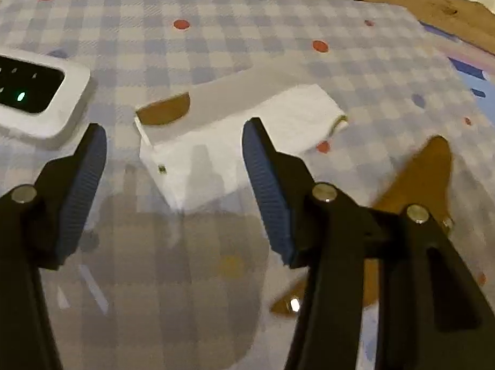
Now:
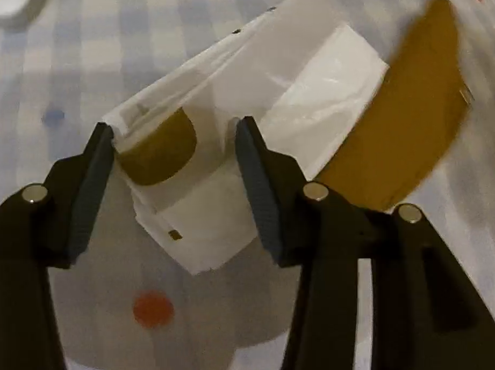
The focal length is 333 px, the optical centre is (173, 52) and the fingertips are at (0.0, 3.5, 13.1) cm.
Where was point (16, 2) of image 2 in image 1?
[51, 127]
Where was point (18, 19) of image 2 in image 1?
[51, 142]
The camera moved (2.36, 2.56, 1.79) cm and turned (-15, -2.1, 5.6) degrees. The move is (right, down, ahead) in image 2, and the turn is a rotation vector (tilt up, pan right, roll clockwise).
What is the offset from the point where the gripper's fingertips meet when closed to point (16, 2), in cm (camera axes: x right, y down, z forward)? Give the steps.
In image 1: (51, 127)
Lens distortion: too large to triangulate
Depth by eye ≈ 15.2 cm
Right of the camera ≈ -7.9 cm
Down from the camera ≈ -2.5 cm
Offset = (right, down, depth) − fingertips = (-7.9, -2.5, 15.2) − (0.0, 3.5, 13.1) = (-7.9, -6.0, 2.1) cm
If I closed now, would that point be between the fingertips? no
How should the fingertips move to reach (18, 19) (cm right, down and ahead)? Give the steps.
In image 1: (51, 142)
Lens distortion: too large to triangulate
Depth by eye ≈ 15.5 cm
Right of the camera ≈ -7.9 cm
Down from the camera ≈ -1.7 cm
Offset = (right, down, depth) − fingertips = (-7.9, -1.7, 15.5) − (0.0, 3.5, 13.1) = (-7.9, -5.2, 2.4) cm
If I closed now, would that point be between the fingertips? no
